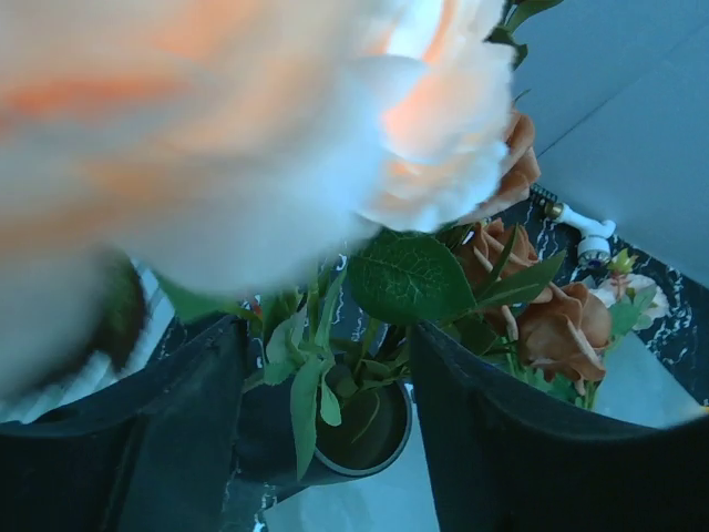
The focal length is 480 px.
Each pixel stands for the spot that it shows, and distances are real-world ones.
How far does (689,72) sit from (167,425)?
0.587 meters

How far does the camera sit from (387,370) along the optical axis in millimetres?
265

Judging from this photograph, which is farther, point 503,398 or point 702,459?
point 503,398

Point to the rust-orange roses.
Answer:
(559, 321)

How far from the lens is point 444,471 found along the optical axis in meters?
0.110

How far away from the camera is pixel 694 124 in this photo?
0.529 meters

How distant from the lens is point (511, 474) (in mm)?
70

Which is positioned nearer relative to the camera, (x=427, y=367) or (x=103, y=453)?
(x=103, y=453)

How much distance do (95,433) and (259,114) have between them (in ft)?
0.228

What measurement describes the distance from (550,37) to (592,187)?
226 millimetres

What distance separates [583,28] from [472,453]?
1.719 ft

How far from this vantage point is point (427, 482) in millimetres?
484

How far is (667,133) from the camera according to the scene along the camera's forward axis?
547 millimetres

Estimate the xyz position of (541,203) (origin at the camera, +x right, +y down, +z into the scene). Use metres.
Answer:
(0.256, -0.086, 0.669)

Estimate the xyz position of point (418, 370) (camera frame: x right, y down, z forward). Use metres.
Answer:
(0.019, 0.031, 0.142)

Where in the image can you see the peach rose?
(150, 145)

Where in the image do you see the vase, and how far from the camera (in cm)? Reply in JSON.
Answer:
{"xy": [376, 438], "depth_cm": 27.9}

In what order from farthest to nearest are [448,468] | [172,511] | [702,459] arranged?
[448,468] > [172,511] > [702,459]

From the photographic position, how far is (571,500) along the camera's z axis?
2.18 inches

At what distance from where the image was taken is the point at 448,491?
0.350ft
